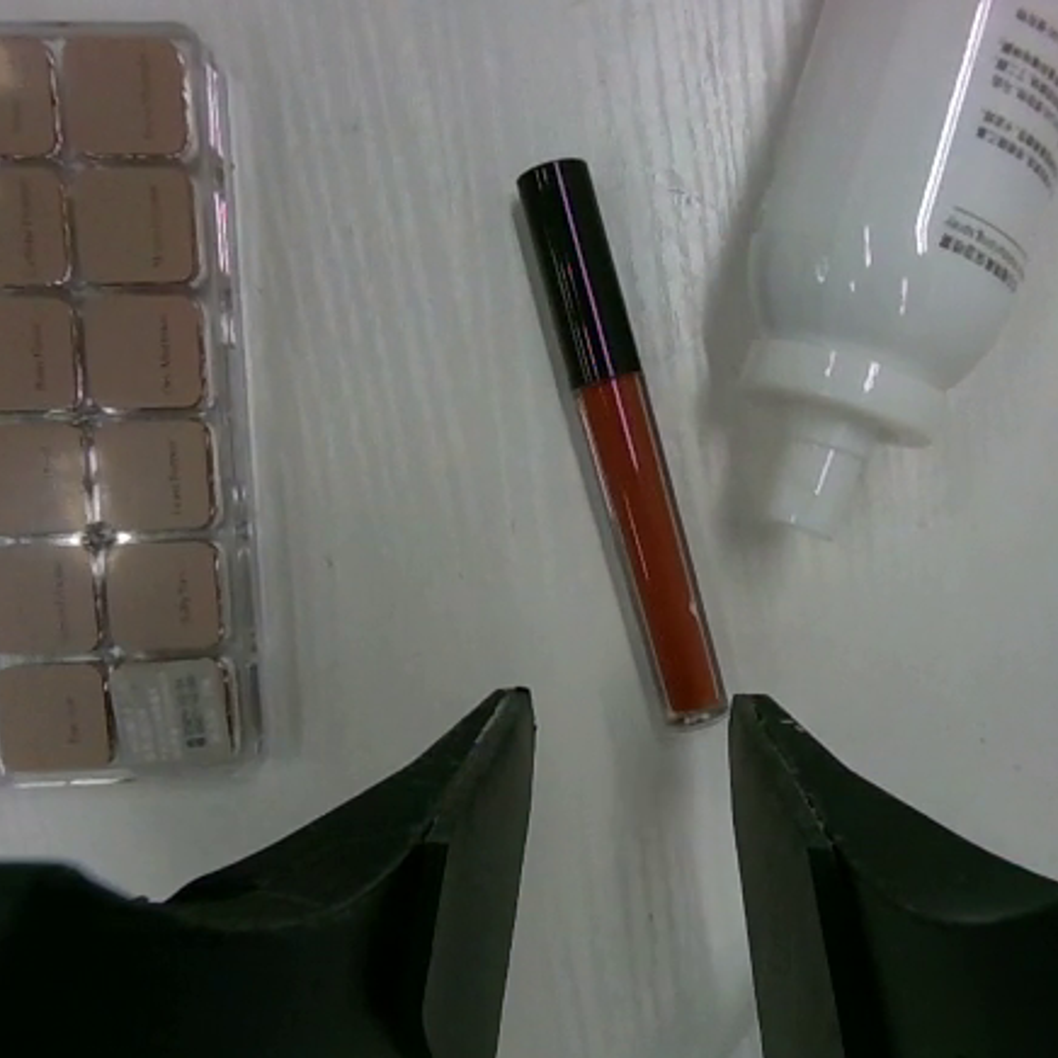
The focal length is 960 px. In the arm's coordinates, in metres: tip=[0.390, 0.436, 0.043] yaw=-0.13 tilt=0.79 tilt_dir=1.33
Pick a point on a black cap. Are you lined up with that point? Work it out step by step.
Black cap: at (556, 195)
Going straight down, the gripper lands at: (610, 673)
Gap right in the picture ~ -0.009 m
Gap up in the picture ~ 0.086 m
Picture right, in the arm's axes = (cos(yaw), sin(yaw)) = (cos(-0.13), sin(-0.13)) = (0.992, -0.130)
Picture up, in the arm's axes = (-sin(yaw), cos(yaw)) = (0.130, 0.992)
Move = gap right * picture right + gap up * picture up = -0.009 * (0.992, -0.130) + 0.086 * (0.130, 0.992) = (0.002, 0.086) m
Target = tip + move = (0.390, 0.436) + (0.002, 0.086) = (0.392, 0.522) m
Length of the move = sqrt(0.002**2 + 0.086**2) = 0.086 m
Lined up (within 0.02 m)? 0.086 >= 0.02, so no
